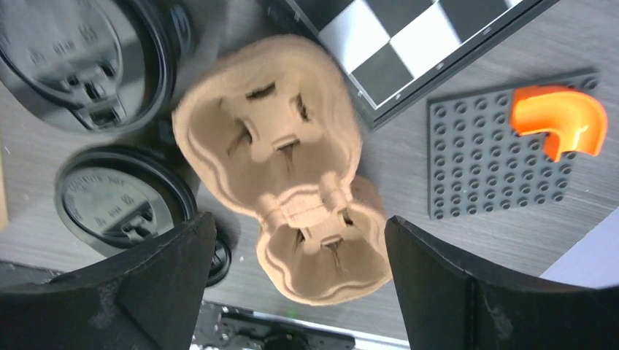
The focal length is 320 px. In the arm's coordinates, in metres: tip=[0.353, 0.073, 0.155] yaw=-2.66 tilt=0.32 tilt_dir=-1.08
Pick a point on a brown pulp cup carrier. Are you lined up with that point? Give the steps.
Brown pulp cup carrier: at (267, 135)
Where the gripper would land: (301, 131)
Offset right in the image ≈ -0.026 m
Offset up in the image ≈ -0.003 m
Image right, in the arm's axes = (cos(yaw), sin(yaw)) = (cos(-2.66), sin(-2.66)) = (-0.886, -0.463)
Image up, in the arm's axes = (-sin(yaw), cos(yaw)) = (0.463, -0.886)
Move = offset right × image right + offset up × image up = -0.026 × (-0.886, -0.463) + (-0.003) × (0.463, -0.886) = (0.022, 0.015) m
Target = tip + move = (0.353, 0.073) + (0.022, 0.015) = (0.375, 0.088) m
Length of the move = √(0.022² + 0.015²) = 0.027 m
Lined up (within 0.02 m)? 0.027 ≥ 0.02, so no
